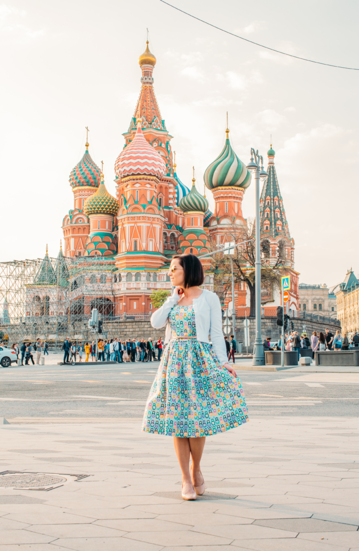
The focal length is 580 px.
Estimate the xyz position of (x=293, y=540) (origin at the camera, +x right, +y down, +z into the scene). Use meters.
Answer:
(0.57, 1.33, 2.91)

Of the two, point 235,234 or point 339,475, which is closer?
point 339,475

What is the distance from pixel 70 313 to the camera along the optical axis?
196 ft

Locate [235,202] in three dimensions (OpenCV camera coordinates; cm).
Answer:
(702, -922, 7275)

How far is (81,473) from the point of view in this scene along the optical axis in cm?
450

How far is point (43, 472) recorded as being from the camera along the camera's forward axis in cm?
449

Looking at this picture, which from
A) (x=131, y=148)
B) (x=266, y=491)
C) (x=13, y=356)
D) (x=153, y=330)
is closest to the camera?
(x=266, y=491)

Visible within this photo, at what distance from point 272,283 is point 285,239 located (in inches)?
536

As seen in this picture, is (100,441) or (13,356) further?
(13,356)

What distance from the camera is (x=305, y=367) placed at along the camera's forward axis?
878 inches

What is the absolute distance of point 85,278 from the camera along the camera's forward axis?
205 feet

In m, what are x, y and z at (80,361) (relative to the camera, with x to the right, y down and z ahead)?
(-6.15, 5.34, 36.00)

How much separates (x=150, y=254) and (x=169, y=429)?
194 ft

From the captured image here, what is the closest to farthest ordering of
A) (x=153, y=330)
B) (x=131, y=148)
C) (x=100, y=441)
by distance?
(x=100, y=441)
(x=153, y=330)
(x=131, y=148)

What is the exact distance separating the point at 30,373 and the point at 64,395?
10.4 metres

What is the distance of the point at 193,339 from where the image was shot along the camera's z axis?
4.24m

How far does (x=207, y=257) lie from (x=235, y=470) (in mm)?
58853

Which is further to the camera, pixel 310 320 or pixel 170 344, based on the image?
pixel 310 320

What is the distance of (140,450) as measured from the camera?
5637 mm

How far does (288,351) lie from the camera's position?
956 inches

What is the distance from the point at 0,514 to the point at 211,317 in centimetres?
193

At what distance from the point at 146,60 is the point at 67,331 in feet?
129

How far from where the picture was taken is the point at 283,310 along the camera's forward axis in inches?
888
